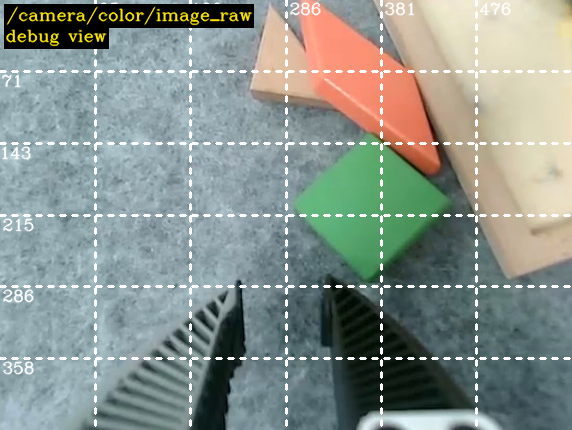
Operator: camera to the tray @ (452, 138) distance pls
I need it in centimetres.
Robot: Looking through the camera, the tray @ (452, 138) is about 14.3 centimetres away.
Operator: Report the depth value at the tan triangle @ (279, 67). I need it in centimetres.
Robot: The z-distance from the camera to the tan triangle @ (279, 67) is 15.8 centimetres.
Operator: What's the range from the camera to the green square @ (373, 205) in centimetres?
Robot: Along the camera's viewing axis, the green square @ (373, 205) is 13.6 centimetres out.
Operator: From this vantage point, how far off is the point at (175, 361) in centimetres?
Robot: From the lens, the point at (175, 361) is about 9.5 centimetres away.
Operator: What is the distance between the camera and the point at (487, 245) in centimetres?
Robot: In this image, the depth of the point at (487, 245) is roughly 14.3 centimetres.
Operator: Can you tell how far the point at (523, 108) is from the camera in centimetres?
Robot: The scene depth at the point at (523, 108) is 14.7 centimetres.
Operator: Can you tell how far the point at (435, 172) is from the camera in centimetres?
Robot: The point at (435, 172) sits 15.0 centimetres from the camera.
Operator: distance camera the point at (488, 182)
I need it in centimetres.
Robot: In this image, the depth of the point at (488, 182) is roughly 14.0 centimetres.
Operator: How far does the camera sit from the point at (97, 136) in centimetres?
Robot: The distance between the lens and the point at (97, 136) is 16.7 centimetres.
